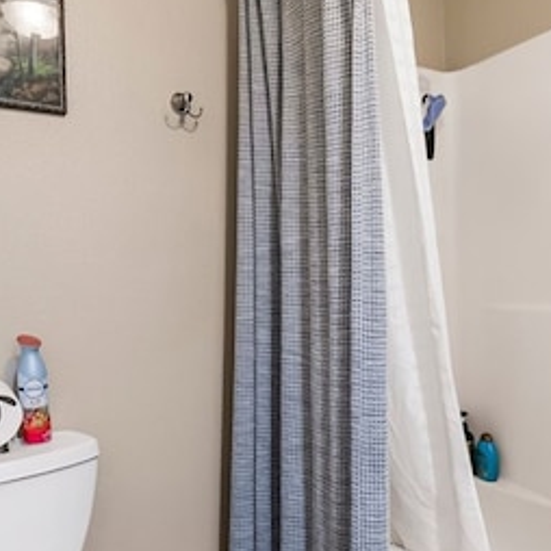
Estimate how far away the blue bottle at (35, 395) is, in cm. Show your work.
Edges: (26, 334), (38, 444)
Real size: about 25.7 cm
Size in pixels = sqrt((38 - 26)^2 + (444 - 334)^2) = 111 px
Focal length: about 580 px
Distance from the camera = focal length * real size / size in pixels = 580 * 25.7 / 111 = 134.3 cm
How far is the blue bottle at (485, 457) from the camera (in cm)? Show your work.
Edges: (487, 433), (487, 482)
Real size: about 16.4 cm
Size in pixels = 482 - 433 = 49 px
Distance from the camera = focal length * real size / size in pixels = 580 * 16.4 / 49 = 194.1 cm
